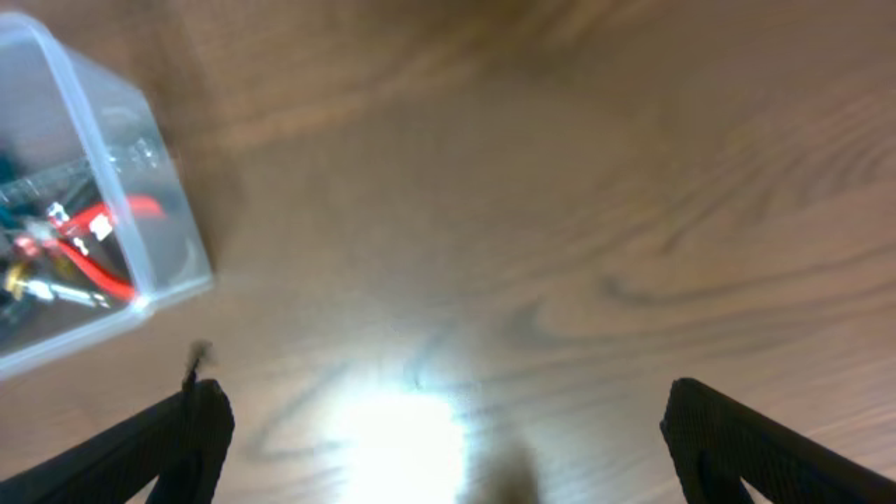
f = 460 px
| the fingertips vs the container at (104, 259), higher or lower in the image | lower |
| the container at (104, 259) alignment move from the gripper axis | left 0.259 meters, then down 0.077 meters |
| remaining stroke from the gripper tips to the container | 0.234 meters |
